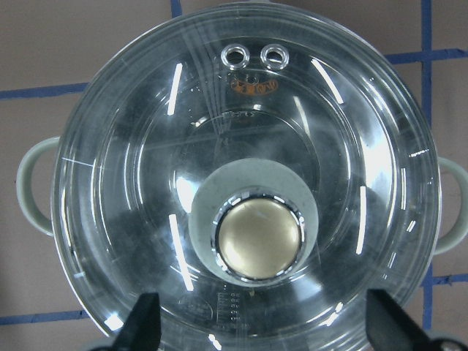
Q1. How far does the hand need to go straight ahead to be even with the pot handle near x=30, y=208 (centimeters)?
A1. About 7.1 cm, forward only.

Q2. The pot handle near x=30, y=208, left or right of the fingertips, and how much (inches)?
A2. About 5.9 in left, I think.

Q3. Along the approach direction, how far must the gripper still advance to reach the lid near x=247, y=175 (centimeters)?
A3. The lid near x=247, y=175 is 1.5 cm ahead.

